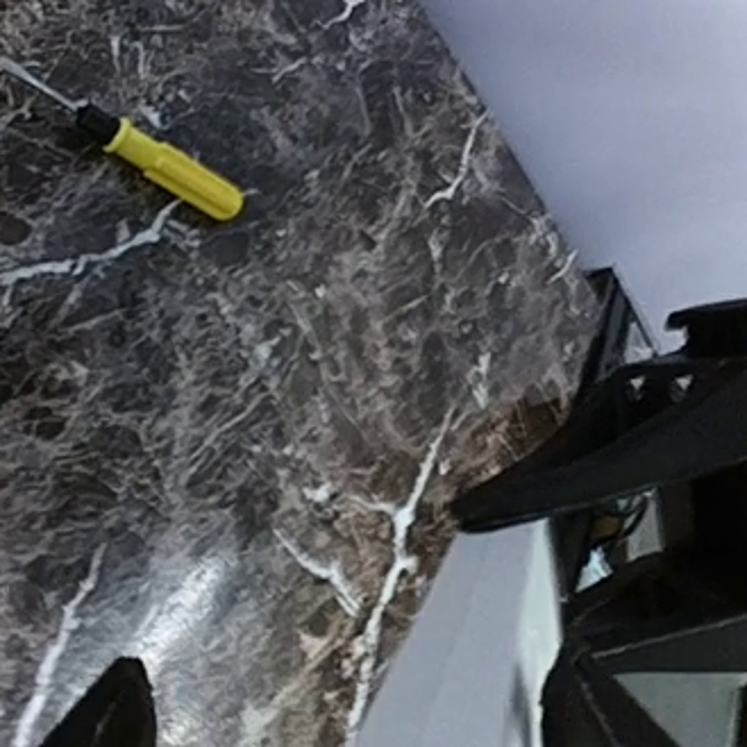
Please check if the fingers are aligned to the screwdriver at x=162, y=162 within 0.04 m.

no

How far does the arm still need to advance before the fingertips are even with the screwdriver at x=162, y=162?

11.9 in

